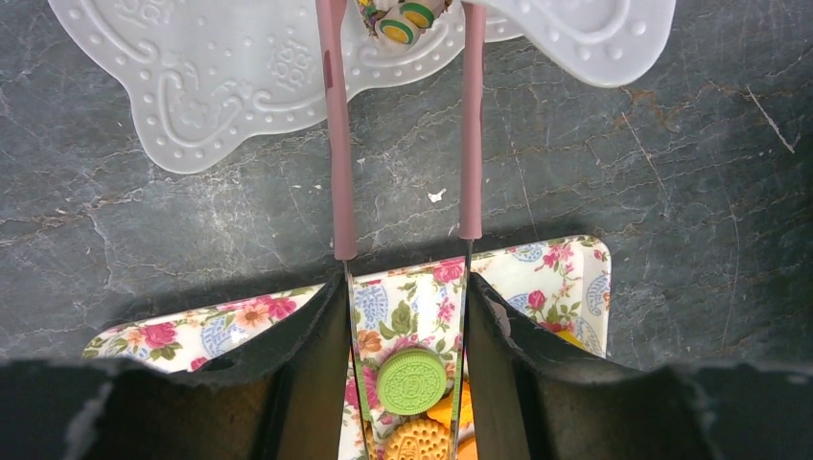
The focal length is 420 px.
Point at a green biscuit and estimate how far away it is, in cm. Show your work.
Pixel: (410, 379)
Edges: (377, 381), (447, 381)
Size in pixels = 447 - 377 = 70 px
Real size ≈ 4.4 cm
Distance = focal length × real size / size in pixels = 420 × 4.4 / 70 = 26.4 cm
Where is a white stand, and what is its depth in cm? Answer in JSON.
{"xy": [221, 87], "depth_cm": 18.0}
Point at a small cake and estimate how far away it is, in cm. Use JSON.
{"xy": [398, 26], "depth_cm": 16.1}
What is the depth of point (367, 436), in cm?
26.9
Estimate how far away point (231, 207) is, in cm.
21.1
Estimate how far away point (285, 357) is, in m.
0.078
